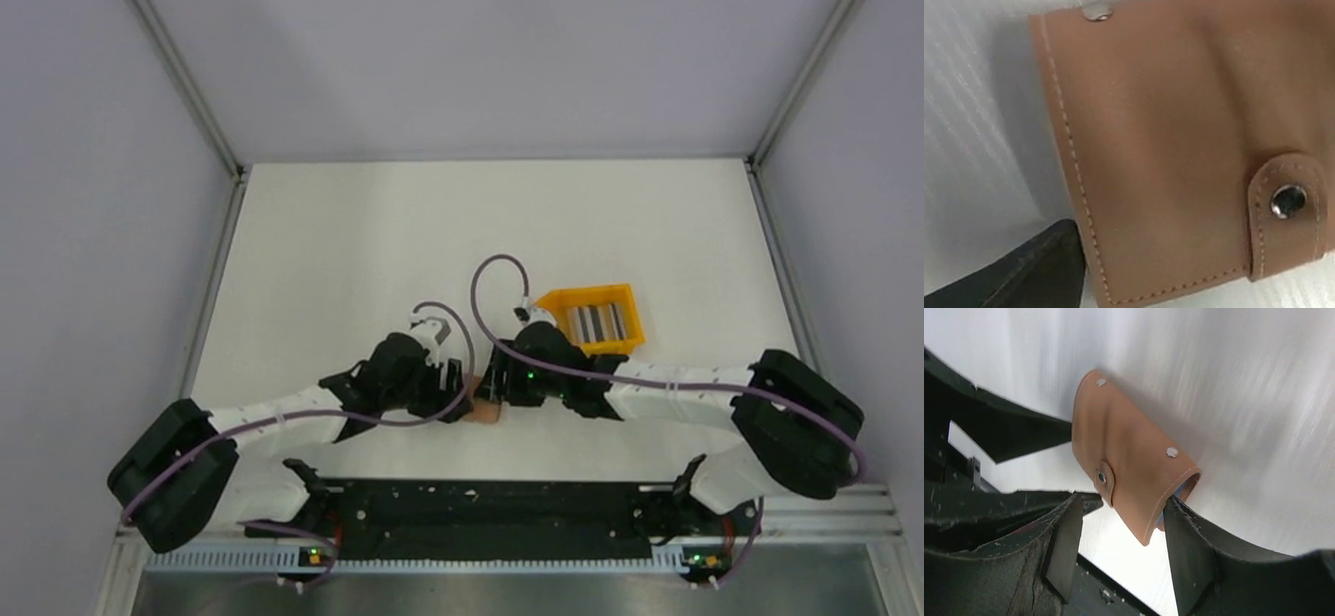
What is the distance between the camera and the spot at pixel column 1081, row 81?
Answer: About 12.7 cm.
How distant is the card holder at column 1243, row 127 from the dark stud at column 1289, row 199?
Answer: Straight line: 2.2 cm.
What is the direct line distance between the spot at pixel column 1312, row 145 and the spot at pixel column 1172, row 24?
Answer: Around 4.5 cm.
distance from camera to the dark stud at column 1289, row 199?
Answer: Estimated at 14.1 cm.
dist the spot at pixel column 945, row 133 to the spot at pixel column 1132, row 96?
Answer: Approximately 4.5 cm.
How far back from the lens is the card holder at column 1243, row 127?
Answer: I'd say 13.5 cm.
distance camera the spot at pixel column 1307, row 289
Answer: 18.2 cm from the camera.
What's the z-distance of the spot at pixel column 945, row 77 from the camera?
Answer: Roughly 13.9 cm from the viewpoint.
